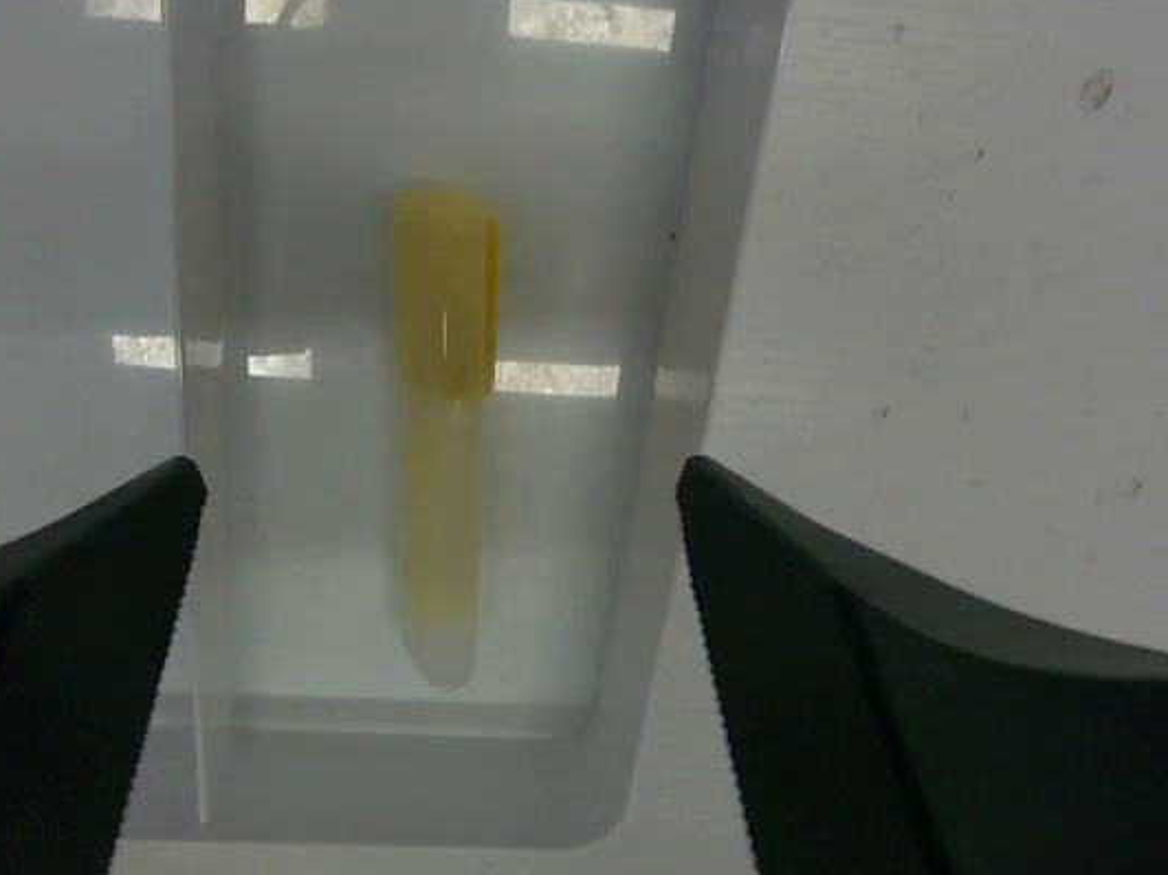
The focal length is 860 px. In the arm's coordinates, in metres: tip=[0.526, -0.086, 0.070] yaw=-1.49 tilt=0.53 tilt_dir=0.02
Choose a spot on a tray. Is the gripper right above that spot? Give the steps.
Tray: at (718, 168)
Going straight down, the gripper lands at: (431, 421)
Gap right in the picture ≈ 0.061 m
Gap up in the picture ≈ 0.055 m
Picture right, in the arm's axes = (cos(yaw), sin(yaw)) = (cos(-1.49), sin(-1.49)) = (0.081, -0.997)
Picture up, in the arm's axes = (-sin(yaw), cos(yaw)) = (0.997, 0.081)
Move = gap right * picture right + gap up * picture up = 0.061 * (0.081, -0.997) + 0.055 * (0.997, 0.081) = (0.060, -0.056) m
Goal = tip + move = (0.526, -0.086) + (0.060, -0.056) = (0.586, -0.142) m
Distance to move = sqrt(0.060^2 + (-0.056)^2) = 0.082 m
Lined up (within 0.02 m)? 0.082 >= 0.02, so no
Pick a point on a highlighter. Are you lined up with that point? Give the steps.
Highlighter: at (445, 344)
Going straight down, the gripper lands at: (431, 421)
Gap right in the picture ≈ 0.003 m
Gap up in the picture ≈ 0.020 m
Picture right, in the arm's axes = (cos(yaw), sin(yaw)) = (cos(-1.49), sin(-1.49)) = (0.081, -0.997)
Picture up, in the arm's axes = (-sin(yaw), cos(yaw)) = (0.997, 0.081)
Move = gap right * picture right + gap up * picture up = 0.003 * (0.081, -0.997) + 0.020 * (0.997, 0.081) = (0.020, -0.001) m
Goal = tip + move = (0.526, -0.086) + (0.020, -0.001) = (0.546, -0.087) m
Distance to move = sqrt(0.020^2 + (-0.001)^2) = 0.02002 m
Lined up (within 0.02 m)? 0.02002 >= 0.02, so no
